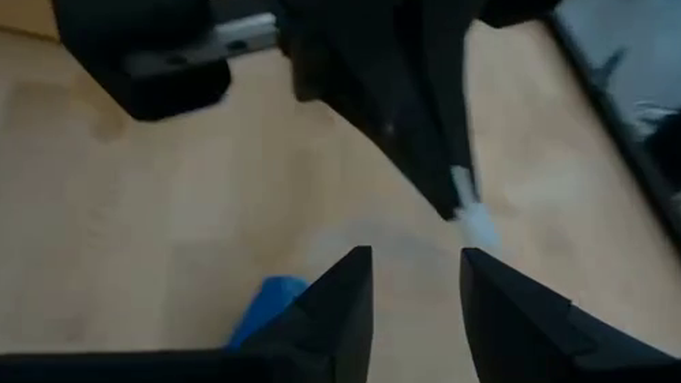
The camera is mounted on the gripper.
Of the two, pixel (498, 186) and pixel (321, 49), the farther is pixel (498, 186).
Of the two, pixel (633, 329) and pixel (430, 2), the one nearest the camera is pixel (430, 2).
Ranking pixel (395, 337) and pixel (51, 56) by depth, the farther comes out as pixel (51, 56).
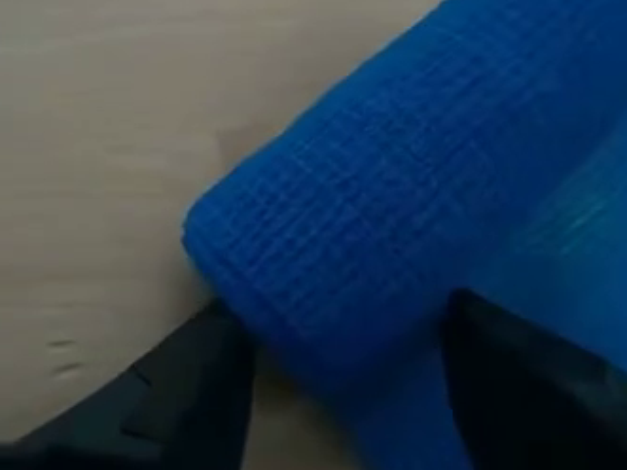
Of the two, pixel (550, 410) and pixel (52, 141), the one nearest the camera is pixel (550, 410).
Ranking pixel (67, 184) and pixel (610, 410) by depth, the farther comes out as pixel (67, 184).
